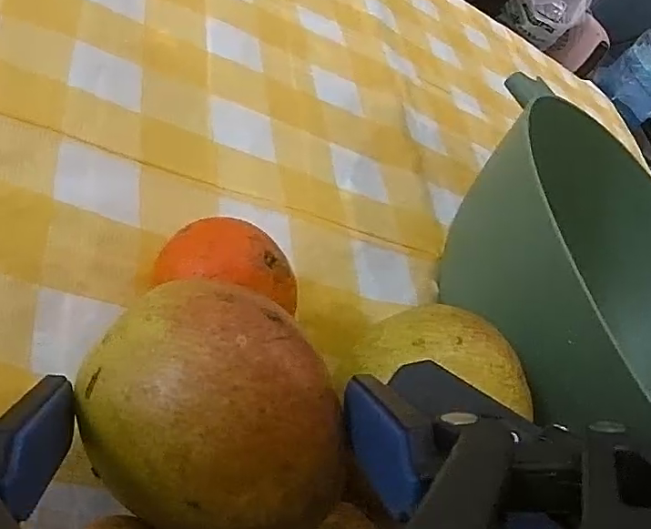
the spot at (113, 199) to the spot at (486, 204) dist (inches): 5.3
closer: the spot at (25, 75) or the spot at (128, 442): spot at (128, 442)
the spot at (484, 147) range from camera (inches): 16.6
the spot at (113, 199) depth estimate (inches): 8.4
